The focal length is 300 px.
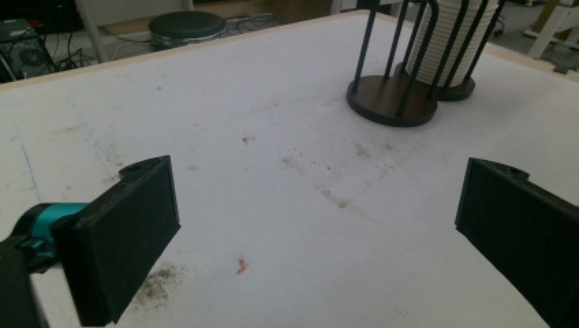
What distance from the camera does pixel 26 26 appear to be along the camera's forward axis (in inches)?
52.31

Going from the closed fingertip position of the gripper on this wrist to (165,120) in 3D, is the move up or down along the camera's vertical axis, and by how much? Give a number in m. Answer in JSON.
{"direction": "up", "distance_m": 0.054}

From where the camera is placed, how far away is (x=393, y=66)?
1.501 ft

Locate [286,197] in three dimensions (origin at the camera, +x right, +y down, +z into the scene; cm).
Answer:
(-0.3, 2.7, 24.3)

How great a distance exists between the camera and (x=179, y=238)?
8.19 inches

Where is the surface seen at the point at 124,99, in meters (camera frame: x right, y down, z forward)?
(-0.193, -0.076, 0.346)

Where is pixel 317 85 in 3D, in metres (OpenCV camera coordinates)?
(0.037, -0.105, 0.394)

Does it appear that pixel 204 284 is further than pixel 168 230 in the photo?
Yes

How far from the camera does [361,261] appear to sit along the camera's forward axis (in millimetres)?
203

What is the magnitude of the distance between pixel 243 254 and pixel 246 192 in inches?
2.30

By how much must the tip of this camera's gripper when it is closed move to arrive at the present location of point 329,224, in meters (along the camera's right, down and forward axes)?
(0.021, 0.038, 0.111)

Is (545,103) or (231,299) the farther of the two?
(545,103)

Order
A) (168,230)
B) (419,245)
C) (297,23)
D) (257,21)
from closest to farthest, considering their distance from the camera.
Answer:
(168,230) < (419,245) < (297,23) < (257,21)

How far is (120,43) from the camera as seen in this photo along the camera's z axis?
1978 millimetres

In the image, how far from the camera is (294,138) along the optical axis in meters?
0.303

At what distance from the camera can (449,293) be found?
189mm

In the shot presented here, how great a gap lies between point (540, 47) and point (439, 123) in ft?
8.451

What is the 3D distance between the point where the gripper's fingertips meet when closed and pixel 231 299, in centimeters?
10.8

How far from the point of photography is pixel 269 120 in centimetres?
32.5

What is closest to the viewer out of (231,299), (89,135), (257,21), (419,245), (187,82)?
(231,299)

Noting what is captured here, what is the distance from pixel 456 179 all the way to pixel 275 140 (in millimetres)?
175

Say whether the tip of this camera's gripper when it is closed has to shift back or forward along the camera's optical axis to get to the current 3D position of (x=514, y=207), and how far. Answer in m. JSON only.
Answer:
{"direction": "back", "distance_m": 0.038}

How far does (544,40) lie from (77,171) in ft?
9.521

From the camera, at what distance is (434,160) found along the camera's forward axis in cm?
28.9

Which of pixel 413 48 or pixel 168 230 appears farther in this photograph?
pixel 413 48

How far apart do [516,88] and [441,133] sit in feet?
0.665

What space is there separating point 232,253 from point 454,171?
215mm
